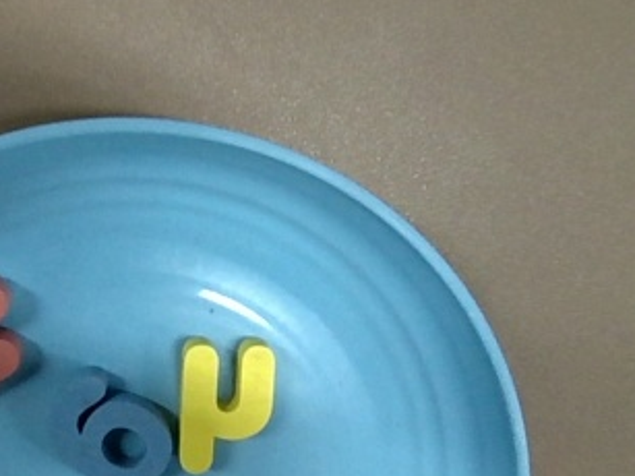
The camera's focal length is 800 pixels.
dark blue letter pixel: column 112, row 439
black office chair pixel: black office chair not found
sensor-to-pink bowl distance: can't see any pink bowl
